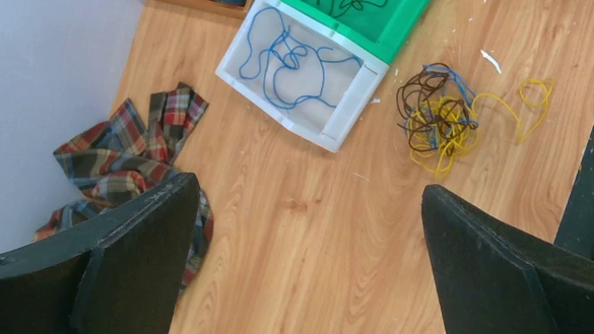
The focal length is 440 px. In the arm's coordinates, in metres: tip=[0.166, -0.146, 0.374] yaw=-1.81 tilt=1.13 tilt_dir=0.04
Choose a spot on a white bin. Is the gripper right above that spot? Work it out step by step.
White bin: pixel (298, 74)
Spot straight below the gripper: (483, 206)
Error right in the picture ≈ -0.224 m
Error up in the picture ≈ 0.172 m
Picture right, in the arm's axes = (cos(yaw), sin(yaw)) = (cos(-1.81), sin(-1.81)) = (-0.237, -0.972)
Picture up, in the arm's axes = (-sin(yaw), cos(yaw)) = (0.972, -0.237)
Move = error right × picture right + error up × picture up = -0.224 × (-0.237, -0.972) + 0.172 × (0.972, -0.237) = (0.220, 0.177) m
Goal = tip + move = (0.166, -0.146) + (0.220, 0.177) = (0.386, 0.031) m
Length of the move = √(0.220² + 0.177²) = 0.282 m
Lined up (within 0.02 m)? 0.282 ≥ 0.02, so no
